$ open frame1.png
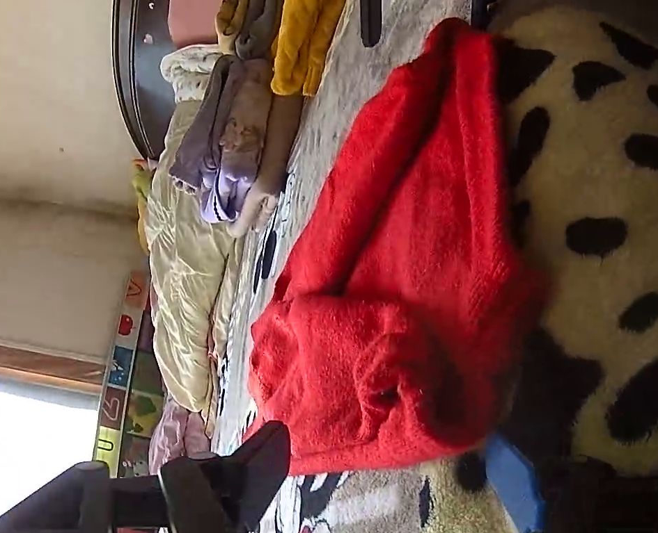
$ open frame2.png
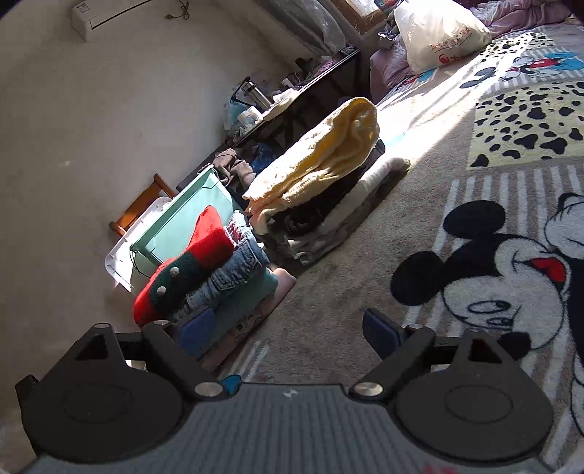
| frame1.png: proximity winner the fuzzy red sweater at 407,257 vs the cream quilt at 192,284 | the fuzzy red sweater |
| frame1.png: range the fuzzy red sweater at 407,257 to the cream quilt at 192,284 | 107.0 cm |
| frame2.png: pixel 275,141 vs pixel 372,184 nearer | pixel 372,184 |
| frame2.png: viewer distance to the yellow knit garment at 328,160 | 39.8 cm |
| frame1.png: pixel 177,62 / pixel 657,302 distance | 144.5 cm |
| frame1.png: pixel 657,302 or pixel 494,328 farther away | pixel 494,328 |
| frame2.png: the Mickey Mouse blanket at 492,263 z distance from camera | 20.3 cm |
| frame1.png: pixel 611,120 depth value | 12.7 cm |
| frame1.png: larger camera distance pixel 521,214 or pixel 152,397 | pixel 152,397 |
